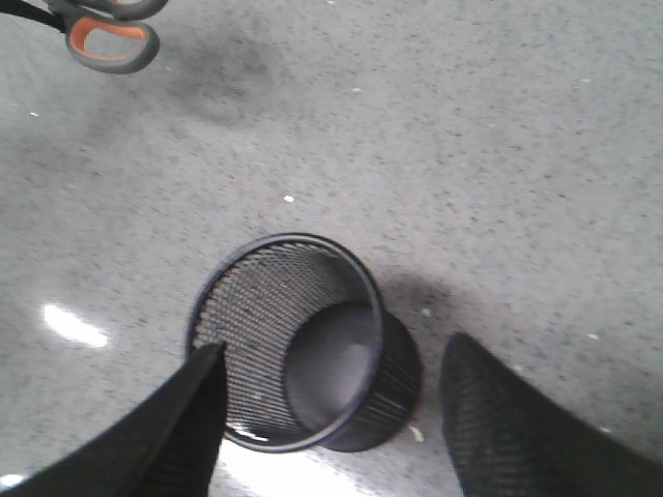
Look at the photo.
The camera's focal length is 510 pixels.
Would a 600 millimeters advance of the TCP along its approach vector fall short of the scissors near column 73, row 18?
no

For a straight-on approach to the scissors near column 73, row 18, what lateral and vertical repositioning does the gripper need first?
left by 169 millimeters and up by 88 millimeters

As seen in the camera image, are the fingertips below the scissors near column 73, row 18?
yes

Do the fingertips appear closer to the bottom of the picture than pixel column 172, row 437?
no

